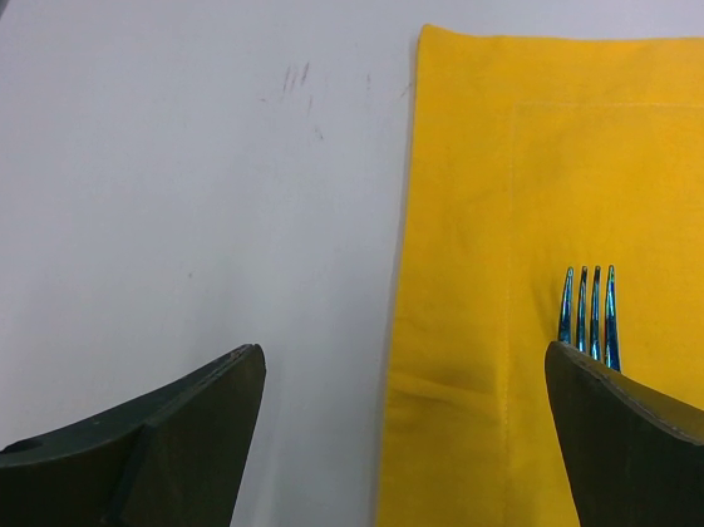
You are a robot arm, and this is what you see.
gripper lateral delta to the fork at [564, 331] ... right 6.1 centimeters
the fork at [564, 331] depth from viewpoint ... 18.5 centimeters
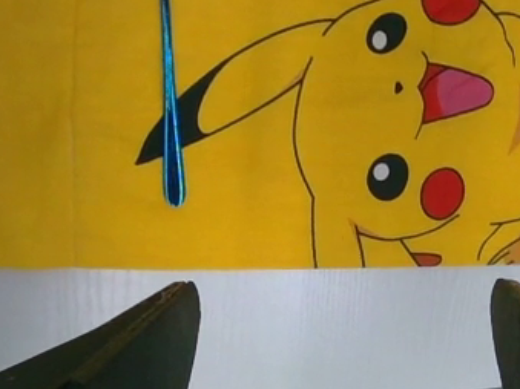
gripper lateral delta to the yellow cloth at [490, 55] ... right 9.3 centimeters
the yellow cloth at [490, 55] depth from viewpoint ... 38.3 centimeters
